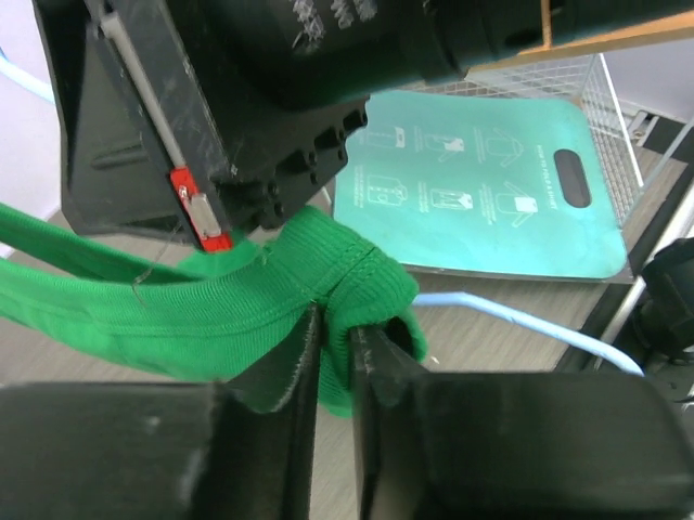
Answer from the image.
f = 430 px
How far is the surface at (293, 489) from where the picture was taken?
Answer: 66 millimeters
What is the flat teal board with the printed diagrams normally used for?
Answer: It looks like a folding board, used as a guide for folding clothes neatly.
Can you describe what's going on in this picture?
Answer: Dark gripper fingers are pinching a piece of bright green ribbed fabric, with black robot hardware hanging above it. Behind it are a teal board with white printed pictures, a white wire basket and a light blue cable, over a greyish wood-look floor.
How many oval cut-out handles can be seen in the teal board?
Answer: Just one.
depth of the teal card @ (488, 195)
Answer: 463 millimeters
Say which is nearer to the lens: the surface at (613, 456) or the surface at (488, 131).
Answer: The surface at (613, 456)
Depth to the surface at (557, 429), please.
Answer: 32 millimeters
